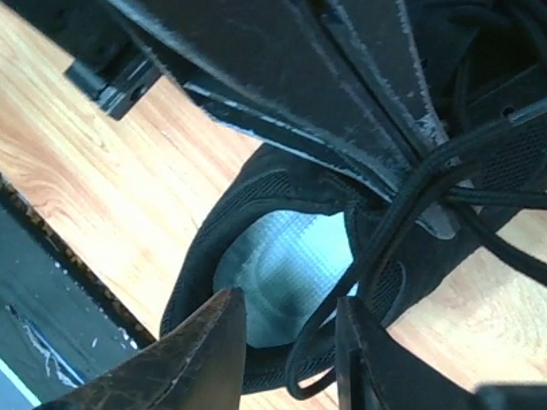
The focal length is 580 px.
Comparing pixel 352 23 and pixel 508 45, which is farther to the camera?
pixel 508 45

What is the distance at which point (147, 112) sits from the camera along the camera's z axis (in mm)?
337

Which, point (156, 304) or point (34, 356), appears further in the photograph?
point (34, 356)

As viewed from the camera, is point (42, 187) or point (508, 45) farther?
point (42, 187)

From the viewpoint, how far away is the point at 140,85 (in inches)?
6.32

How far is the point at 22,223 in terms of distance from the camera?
1.368ft

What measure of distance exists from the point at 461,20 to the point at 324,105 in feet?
0.254

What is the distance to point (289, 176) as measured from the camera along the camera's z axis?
18.7 centimetres

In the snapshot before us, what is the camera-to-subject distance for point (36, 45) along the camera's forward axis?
368 millimetres

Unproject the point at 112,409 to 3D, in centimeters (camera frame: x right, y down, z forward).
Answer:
(-2.1, 2.7, 7.6)

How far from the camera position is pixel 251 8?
95 mm

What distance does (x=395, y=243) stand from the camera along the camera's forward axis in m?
0.145

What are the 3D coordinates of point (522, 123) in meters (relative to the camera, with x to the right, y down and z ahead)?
(0.069, -0.023, 0.157)

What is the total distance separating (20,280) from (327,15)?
38.6 centimetres

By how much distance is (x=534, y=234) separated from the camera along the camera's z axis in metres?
0.245

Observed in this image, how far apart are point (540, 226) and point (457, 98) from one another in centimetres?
11.1

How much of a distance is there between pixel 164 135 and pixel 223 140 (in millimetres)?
40

